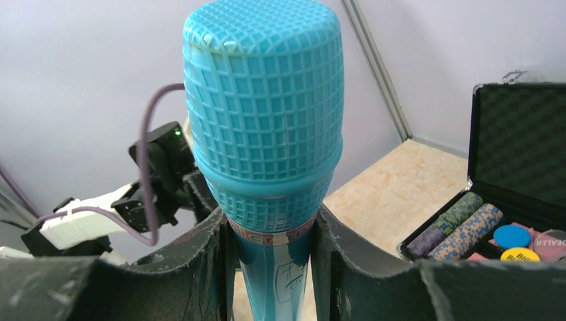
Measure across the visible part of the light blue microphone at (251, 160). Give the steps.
True span ≈ 4.2 cm
Endpoints: (196, 160), (338, 160)
Span in pixels = 338 − 196 = 142 px
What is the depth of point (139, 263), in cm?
7.0
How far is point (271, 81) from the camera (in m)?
0.064
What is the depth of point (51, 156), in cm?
71.5
